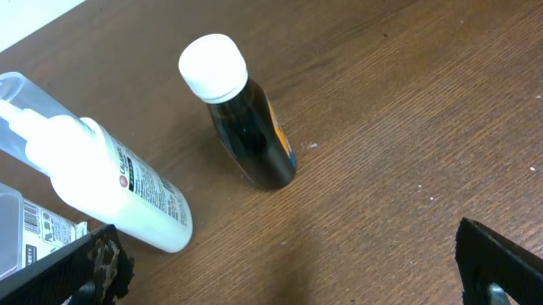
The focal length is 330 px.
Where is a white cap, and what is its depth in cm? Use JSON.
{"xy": [213, 69], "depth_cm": 15.0}
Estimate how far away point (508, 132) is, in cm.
20.5
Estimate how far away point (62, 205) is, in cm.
28.3
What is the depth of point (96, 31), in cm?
45.5
